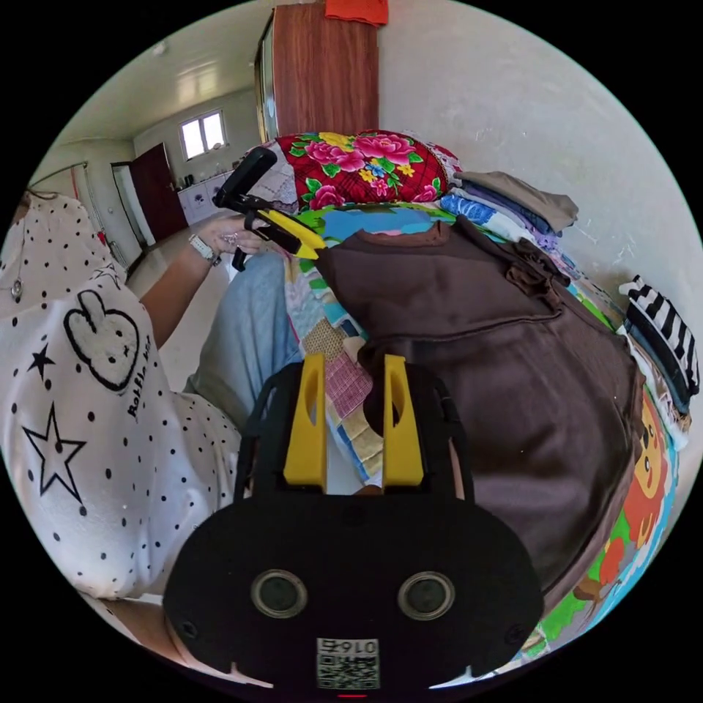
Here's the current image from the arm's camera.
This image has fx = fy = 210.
Input: what depth is pixel (362, 244) at
Roughly is fine. Tell me briefly.
Output: It's about 0.41 m away.
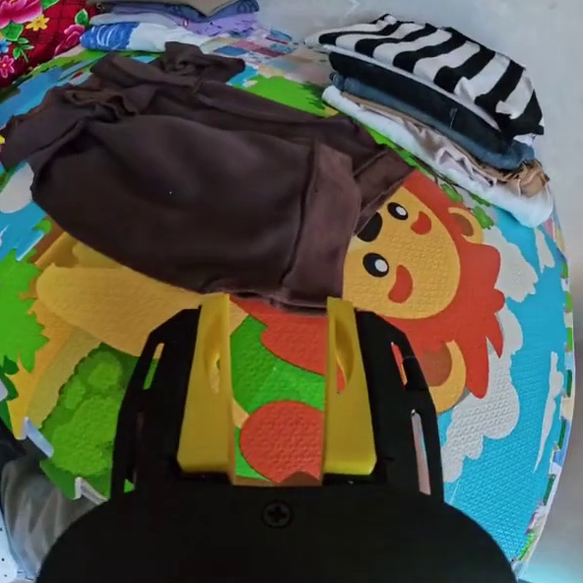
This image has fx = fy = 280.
Input: what depth is pixel (113, 189) at
Roughly is fine. Tell me briefly.
Output: It's about 0.29 m away.
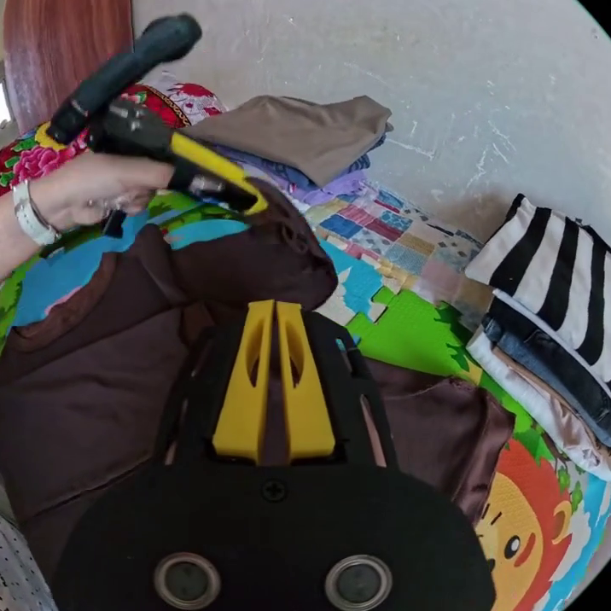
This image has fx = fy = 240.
Input: what depth is pixel (379, 339) at
Roughly is fine. Tell me briefly.
Output: It's about 0.33 m away.
